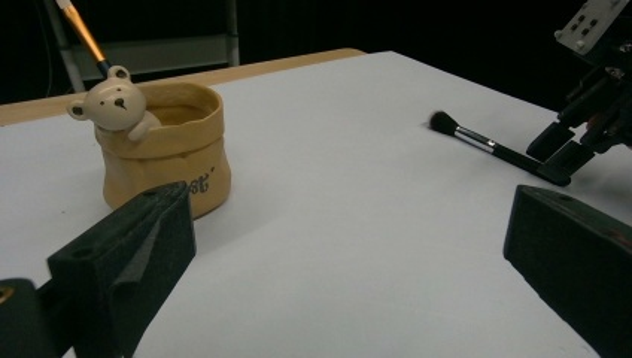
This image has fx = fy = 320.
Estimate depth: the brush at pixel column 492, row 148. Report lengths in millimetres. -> 347 mm
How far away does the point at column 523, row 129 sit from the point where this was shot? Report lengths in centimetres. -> 41.4 cm
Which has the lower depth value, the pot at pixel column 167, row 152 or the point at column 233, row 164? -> the pot at pixel column 167, row 152
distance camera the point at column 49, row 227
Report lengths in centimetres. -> 21.4 cm
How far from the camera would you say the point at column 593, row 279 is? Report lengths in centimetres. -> 6.4 cm
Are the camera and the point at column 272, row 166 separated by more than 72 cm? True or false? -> false
